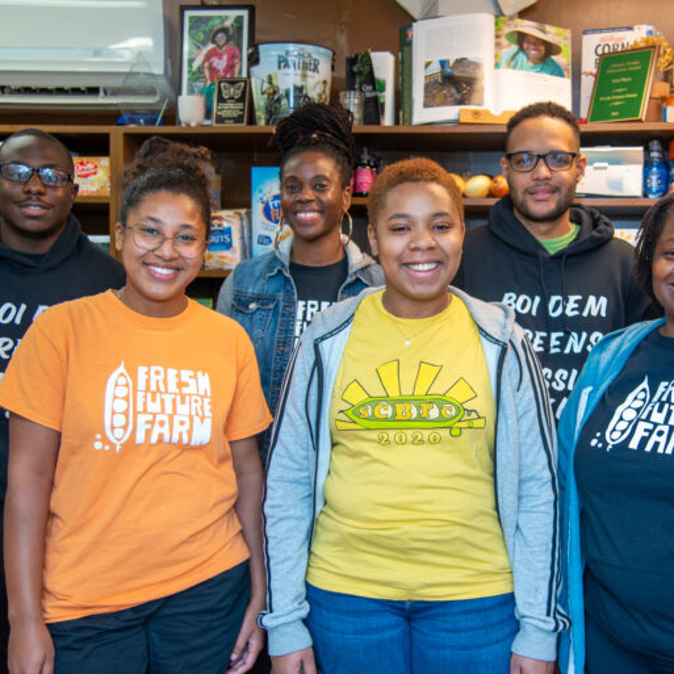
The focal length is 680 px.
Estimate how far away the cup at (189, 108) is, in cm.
278.5
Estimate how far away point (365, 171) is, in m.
2.738
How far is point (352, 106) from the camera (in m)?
2.762
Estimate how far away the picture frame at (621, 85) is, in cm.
271.7
